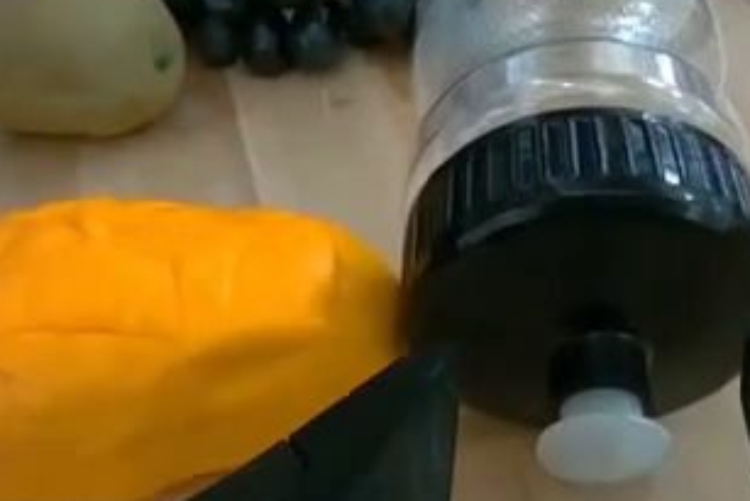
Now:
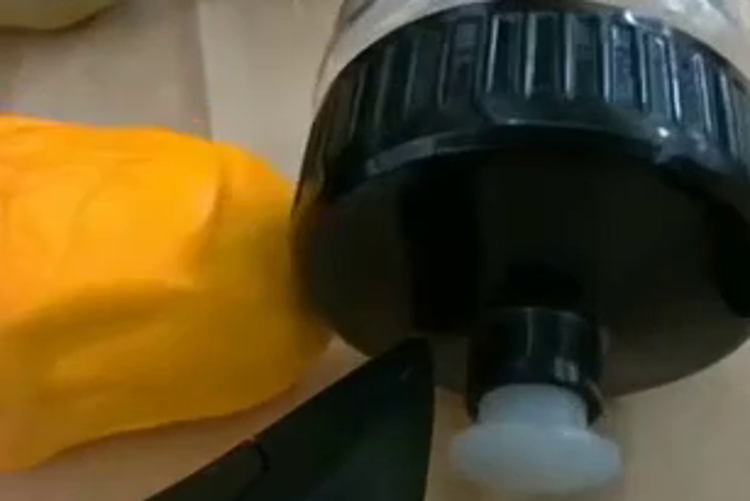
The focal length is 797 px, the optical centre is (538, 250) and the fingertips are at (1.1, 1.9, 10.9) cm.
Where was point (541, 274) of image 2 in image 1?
[602, 308]
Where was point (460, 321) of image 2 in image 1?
[539, 347]
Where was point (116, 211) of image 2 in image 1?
[262, 271]
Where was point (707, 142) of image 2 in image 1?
[720, 203]
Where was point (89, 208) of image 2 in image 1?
[242, 269]
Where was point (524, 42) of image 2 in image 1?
[568, 139]
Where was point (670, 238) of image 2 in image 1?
[697, 276]
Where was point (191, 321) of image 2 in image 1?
[323, 356]
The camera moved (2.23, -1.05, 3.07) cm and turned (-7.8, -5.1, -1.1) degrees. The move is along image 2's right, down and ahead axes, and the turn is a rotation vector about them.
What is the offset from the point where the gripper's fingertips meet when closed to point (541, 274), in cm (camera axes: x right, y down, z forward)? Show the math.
In image 1: (602, 308)
Lens distortion: small
With the camera's turn undone = (602, 308) rotated by (7.8, 5.1, 1.1) degrees = (674, 201)
Disparity in x = 674 - 541 = 133 px
Pixels from centre = 674 - 538 = 136 px
Depth = (focal length × move right - pixels from centre × move ahead) / disparity = (797 × 2.23 - 136 × 3.07) / 133 = (1777.31 - 417.52) / 133 = 1359.79 / 133 = 10.2 cm
Right of the camera = (x - centre x) × depth / focal length = (541 - 538) × 10.2 / 797 = 0.0 cm
Down from the camera = (y - centre y) × depth / focal length = (274 - 250) × 10.2 / 797 = 0.3 cm
Offset = (right, down, depth) - fingertips = (0.0, 0.3, 10.2) - (1.1, 1.9, 10.9) = (-1.1, -1.6, -0.7) cm
Is that point where the fingertips would close? maybe
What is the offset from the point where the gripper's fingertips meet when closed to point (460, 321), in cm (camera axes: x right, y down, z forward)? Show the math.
In image 1: (539, 347)
Lens distortion: small
With the camera's turn undone = (539, 347) rotated by (7.8, 5.1, 1.1) degrees = (609, 239)
Disparity in x = 609 - 460 = 149 px
Pixels from centre = 609 - 538 = 71 px
Depth = (focal length × move right - pixels from centre × move ahead) / disparity = (797 × 2.23 - 71 × 3.07) / 149 = (1777.31 - 217.97) / 149 = 1559.34 / 149 = 10.5 cm
Right of the camera = (x - centre x) × depth / focal length = (460 - 538) × 10.5 / 797 = -1.0 cm
Down from the camera = (y - centre y) × depth / focal length = (321 - 250) × 10.5 / 797 = 0.9 cm
Offset = (right, down, depth) - fingertips = (-1.0, 0.9, 10.5) - (1.1, 1.9, 10.9) = (-2.1, -1.0, -0.4) cm
Is that point where the fingertips would close? maybe
